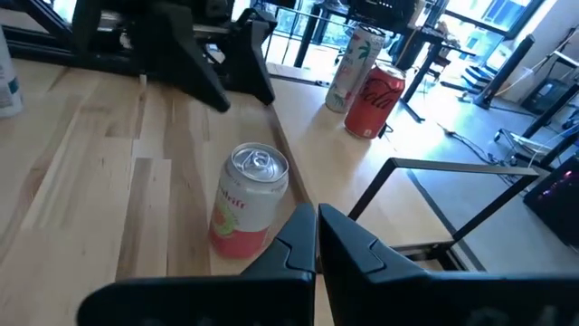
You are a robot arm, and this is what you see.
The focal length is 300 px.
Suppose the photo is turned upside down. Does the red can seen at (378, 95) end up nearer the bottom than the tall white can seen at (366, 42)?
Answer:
no
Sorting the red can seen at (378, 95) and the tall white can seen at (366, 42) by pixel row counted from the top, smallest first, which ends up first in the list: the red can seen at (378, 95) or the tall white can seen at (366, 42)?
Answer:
the tall white can
